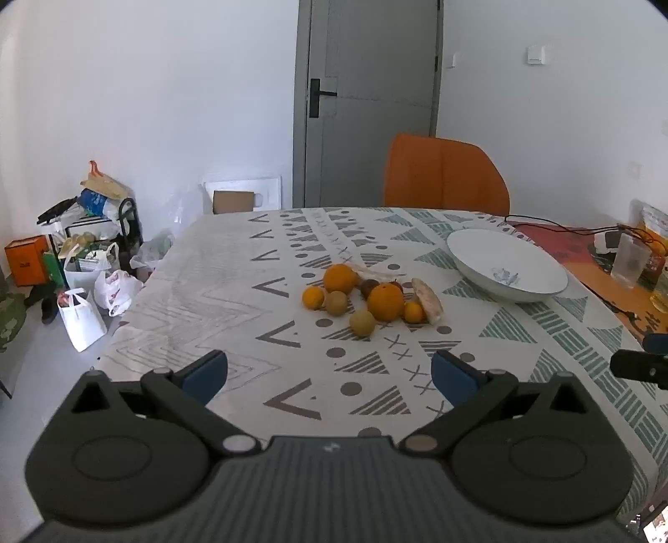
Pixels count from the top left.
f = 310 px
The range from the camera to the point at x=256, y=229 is 54.0 centimetres.
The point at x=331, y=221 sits 57.9 centimetres from the camera.
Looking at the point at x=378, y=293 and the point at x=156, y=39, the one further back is the point at x=156, y=39.
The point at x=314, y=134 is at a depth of 163.9 centimetres.
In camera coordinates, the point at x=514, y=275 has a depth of 43.2 centimetres.
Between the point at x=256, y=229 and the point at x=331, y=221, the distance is 14.1 centimetres.
